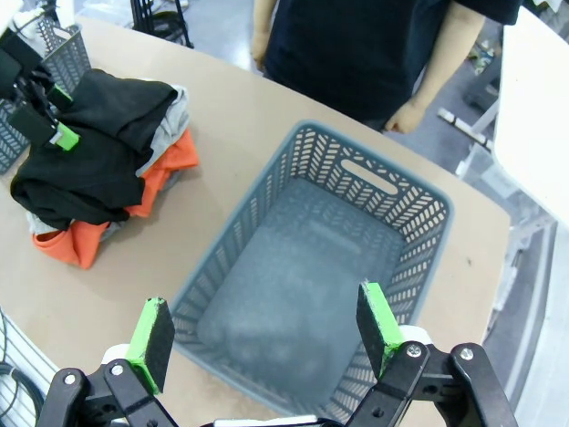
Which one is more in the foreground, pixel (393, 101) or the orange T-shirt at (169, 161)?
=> The orange T-shirt at (169, 161).
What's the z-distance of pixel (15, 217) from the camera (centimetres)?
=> 43.2 centimetres.
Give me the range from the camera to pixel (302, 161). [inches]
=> 18.3 inches.
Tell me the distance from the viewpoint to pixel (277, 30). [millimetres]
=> 619 millimetres.
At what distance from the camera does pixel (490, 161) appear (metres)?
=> 1.550 metres.
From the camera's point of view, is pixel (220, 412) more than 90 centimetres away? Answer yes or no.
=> No.
